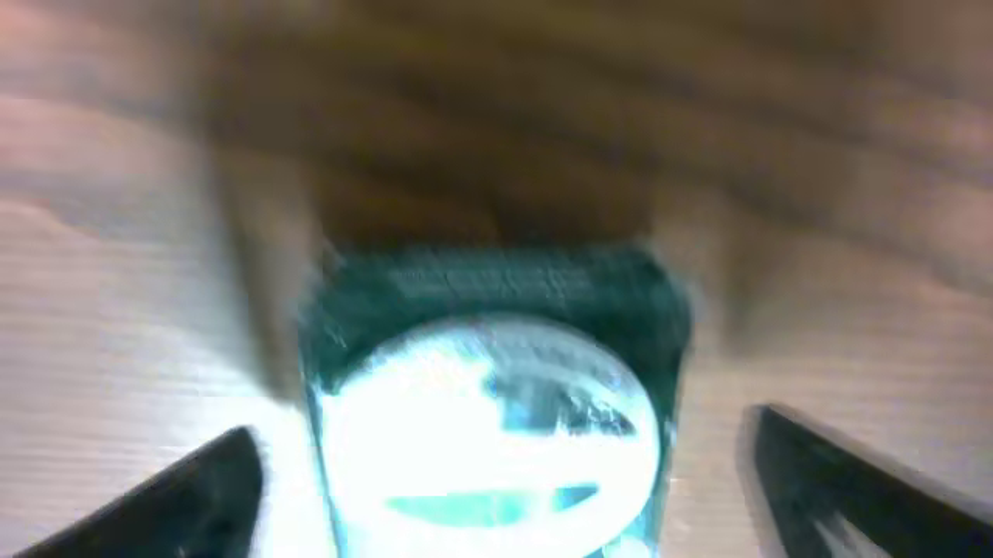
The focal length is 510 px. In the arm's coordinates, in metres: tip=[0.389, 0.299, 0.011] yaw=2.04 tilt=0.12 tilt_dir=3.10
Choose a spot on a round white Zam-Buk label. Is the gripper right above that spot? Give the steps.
Round white Zam-Buk label: at (491, 433)
Where the gripper would land: (490, 461)
Offset right in the picture: about -0.001 m
Offset up in the picture: about 0.014 m
Picture right, in the arm's axes = (cos(yaw), sin(yaw)) = (cos(2.04), sin(2.04)) = (-0.452, 0.892)
Picture up, in the arm's axes = (-sin(yaw), cos(yaw)) = (-0.892, -0.452)
Move = offset right * picture right + offset up * picture up = -0.001 * (-0.452, 0.892) + 0.014 * (-0.892, -0.452) = (-0.012, -0.007) m
Target = tip + move = (0.389, 0.299) + (-0.012, -0.007) = (0.377, 0.292) m
Distance to move = sqrt((-0.012)^2 + (-0.007)^2) = 0.014 m
Lined up (within 0.02 m)? 0.014 < 0.02, so yes
